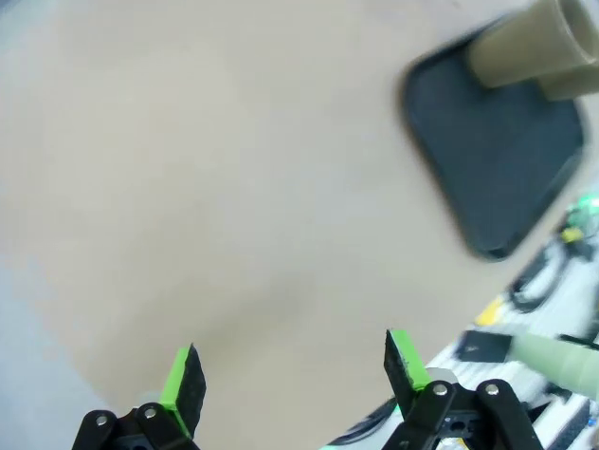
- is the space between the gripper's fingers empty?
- yes, there's nothing between the fingers.
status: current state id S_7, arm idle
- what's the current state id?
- the current state id is S_7.
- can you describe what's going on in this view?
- a gripper with black and bright green fingers is open over a mostly bare beige surface. there's a dark tray with tan cups on it at the upper right. some cables and other clutter show up blurry along the lower right.
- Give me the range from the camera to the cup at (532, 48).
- 0.256m
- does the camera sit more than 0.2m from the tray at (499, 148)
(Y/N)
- Y
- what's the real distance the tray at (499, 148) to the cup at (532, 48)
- 0.146m
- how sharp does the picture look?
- pretty blurry away from the gripper
